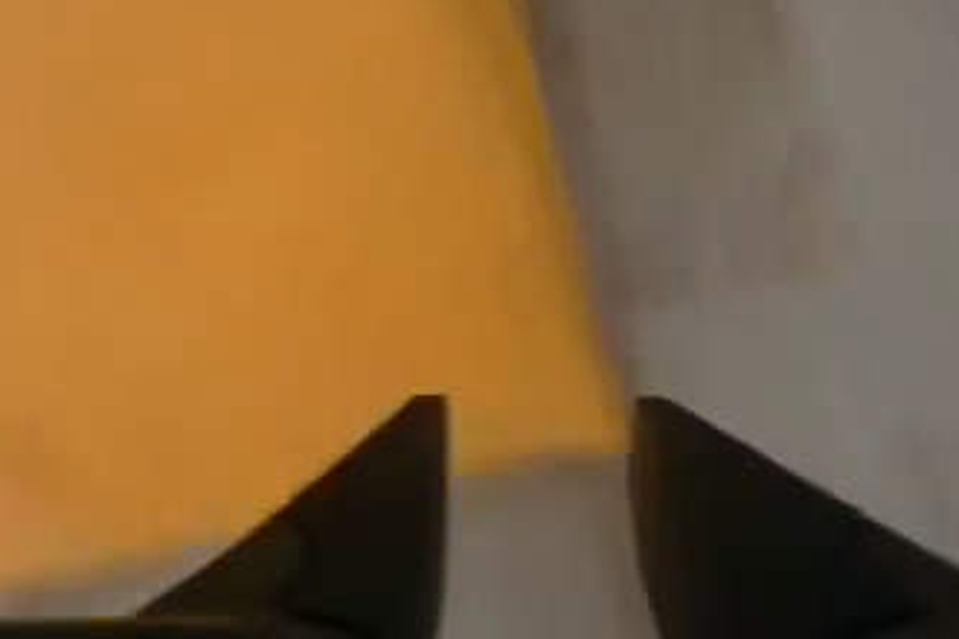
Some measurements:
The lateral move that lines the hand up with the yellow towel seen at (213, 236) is 66 mm to the left.
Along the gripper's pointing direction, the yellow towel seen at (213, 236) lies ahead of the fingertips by 99 mm.
